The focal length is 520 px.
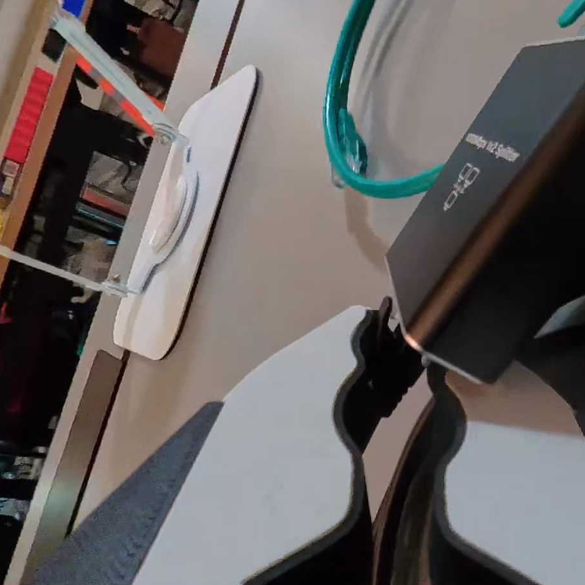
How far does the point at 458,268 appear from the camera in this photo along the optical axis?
8.3 centimetres

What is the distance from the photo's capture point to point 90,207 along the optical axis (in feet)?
13.113

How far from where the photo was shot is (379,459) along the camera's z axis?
16.9 centimetres

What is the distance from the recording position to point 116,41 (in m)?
4.380

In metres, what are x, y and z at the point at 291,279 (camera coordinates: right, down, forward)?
(0.003, -0.005, 0.266)

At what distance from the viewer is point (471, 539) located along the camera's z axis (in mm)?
63

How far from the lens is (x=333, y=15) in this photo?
328 millimetres

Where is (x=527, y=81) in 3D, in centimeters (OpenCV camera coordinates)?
(4.4, -3.9, 9.3)

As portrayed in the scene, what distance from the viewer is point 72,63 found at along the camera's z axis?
1.647 m

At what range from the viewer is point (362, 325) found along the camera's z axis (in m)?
0.116

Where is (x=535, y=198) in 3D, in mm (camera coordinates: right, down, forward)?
(39, -15, 77)

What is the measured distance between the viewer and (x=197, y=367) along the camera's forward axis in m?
0.332
